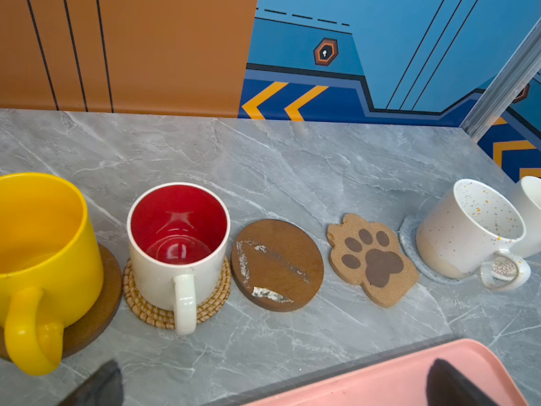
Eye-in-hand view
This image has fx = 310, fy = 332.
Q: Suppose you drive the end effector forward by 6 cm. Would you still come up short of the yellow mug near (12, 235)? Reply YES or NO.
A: YES
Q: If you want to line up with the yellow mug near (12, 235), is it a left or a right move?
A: Looks like left.
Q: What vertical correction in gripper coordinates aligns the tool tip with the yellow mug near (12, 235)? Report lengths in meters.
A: In gripper coordinates, the vertical correction needed to align with the yellow mug near (12, 235) is 0.043 m down.
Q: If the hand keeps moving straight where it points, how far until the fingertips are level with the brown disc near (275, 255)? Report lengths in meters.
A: 0.233 m from the fingertips.
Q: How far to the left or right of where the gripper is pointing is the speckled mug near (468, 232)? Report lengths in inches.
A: Roughly 8.8 in to the right for the speckled mug near (468, 232).
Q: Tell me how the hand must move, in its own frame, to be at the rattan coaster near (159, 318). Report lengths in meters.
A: Using the gripper's own axes, the move from the fingertips to the rattan coaster near (159, 318) is 0.105 m to the left, 0.131 m down and 0.153 m forward.
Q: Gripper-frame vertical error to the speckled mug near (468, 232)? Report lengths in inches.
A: In the gripper's own frame, the vertical correction needed to align with the speckled mug near (468, 232) is 3.8 in down.
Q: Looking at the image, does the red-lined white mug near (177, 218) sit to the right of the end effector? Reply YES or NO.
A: NO
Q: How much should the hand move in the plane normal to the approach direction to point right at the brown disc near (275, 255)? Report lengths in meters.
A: The alignment correction needed for the brown disc near (275, 255) in the gripper's own frame is 0.004 m to the right and 0.123 m down.
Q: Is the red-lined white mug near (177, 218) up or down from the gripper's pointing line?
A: In the gripper frame, the vertical direction toward the red-lined white mug near (177, 218) is down.
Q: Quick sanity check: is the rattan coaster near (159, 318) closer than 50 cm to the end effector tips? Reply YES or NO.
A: YES
